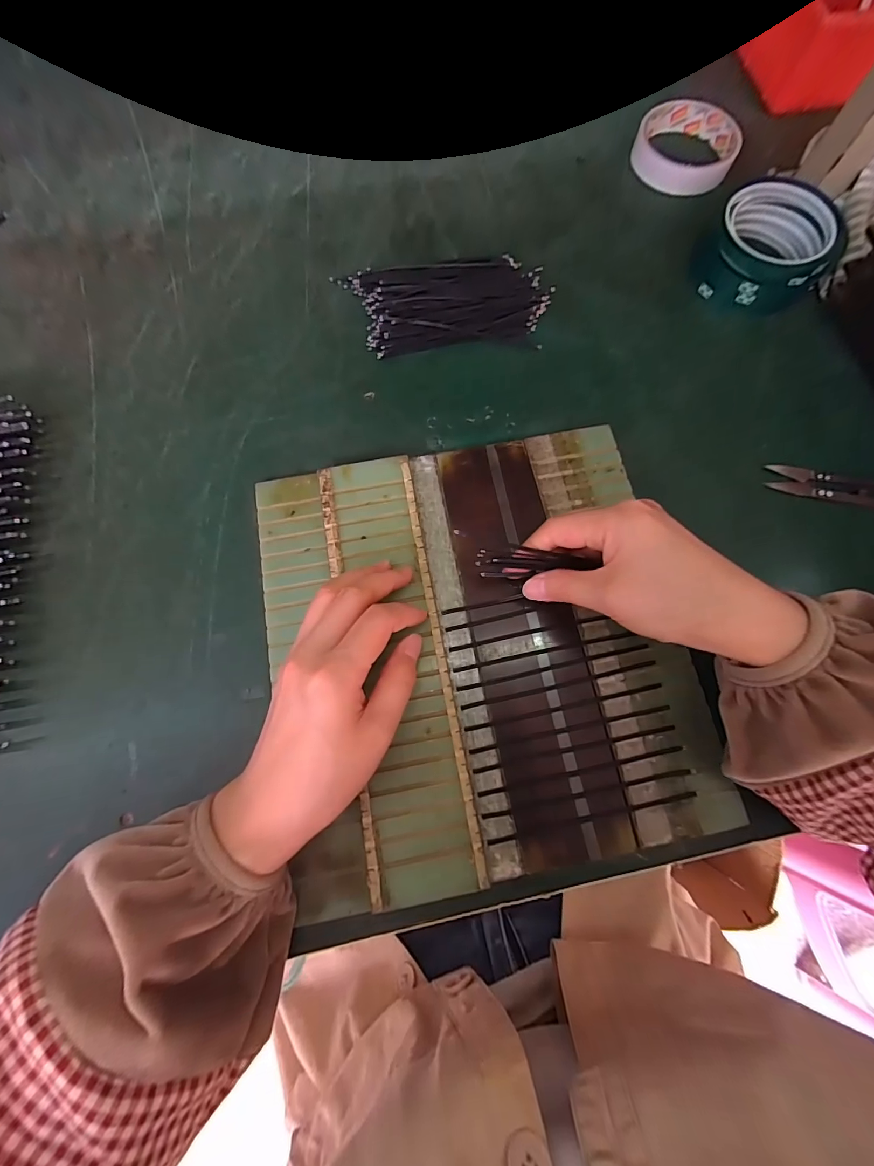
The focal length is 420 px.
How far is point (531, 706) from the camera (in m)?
0.260
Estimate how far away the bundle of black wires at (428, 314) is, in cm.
33.5
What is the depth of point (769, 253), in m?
0.312
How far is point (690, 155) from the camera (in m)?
0.363
